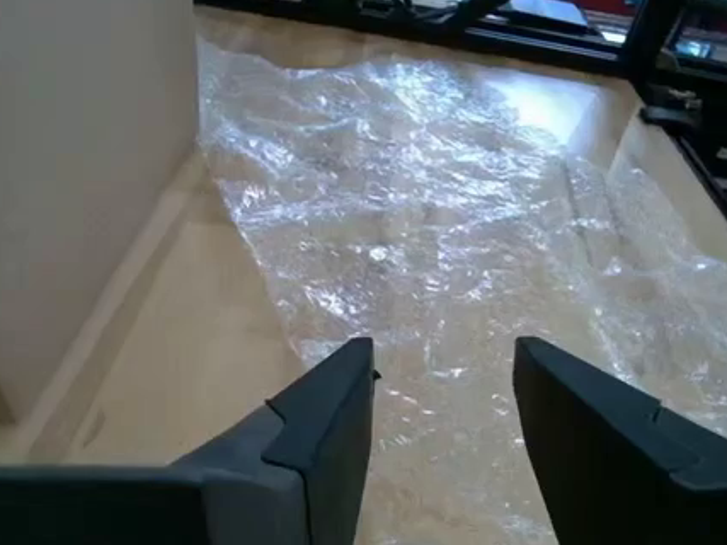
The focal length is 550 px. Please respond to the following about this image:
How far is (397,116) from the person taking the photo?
1.655ft

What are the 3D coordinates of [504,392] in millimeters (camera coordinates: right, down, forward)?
(75, 64, 288)

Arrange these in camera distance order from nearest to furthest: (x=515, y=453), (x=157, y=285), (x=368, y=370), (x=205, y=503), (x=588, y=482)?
(x=205, y=503)
(x=588, y=482)
(x=368, y=370)
(x=515, y=453)
(x=157, y=285)

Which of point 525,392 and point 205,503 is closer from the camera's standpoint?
point 205,503

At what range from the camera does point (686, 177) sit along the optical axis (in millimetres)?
500

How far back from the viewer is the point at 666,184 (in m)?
0.482

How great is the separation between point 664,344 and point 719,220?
0.617 feet

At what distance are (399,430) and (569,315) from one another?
14.1cm

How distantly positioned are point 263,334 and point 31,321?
107mm

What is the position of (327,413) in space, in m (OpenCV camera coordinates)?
(-0.005, 0.019, 0.076)

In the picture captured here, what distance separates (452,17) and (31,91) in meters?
0.550

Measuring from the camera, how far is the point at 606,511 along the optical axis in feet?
0.220

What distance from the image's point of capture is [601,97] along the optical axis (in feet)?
2.008

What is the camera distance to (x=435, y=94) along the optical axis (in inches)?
21.76

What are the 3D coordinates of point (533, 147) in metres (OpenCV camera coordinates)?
(0.156, -0.114, 0.498)

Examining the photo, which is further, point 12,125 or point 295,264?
point 295,264

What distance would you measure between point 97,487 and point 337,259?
1.025 feet

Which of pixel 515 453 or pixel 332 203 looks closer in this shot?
pixel 515 453

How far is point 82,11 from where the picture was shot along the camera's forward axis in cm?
23.4

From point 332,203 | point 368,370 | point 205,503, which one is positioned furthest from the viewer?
point 332,203

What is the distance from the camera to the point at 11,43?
193 millimetres

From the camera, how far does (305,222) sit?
1.224 ft

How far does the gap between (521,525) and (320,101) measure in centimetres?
39.5
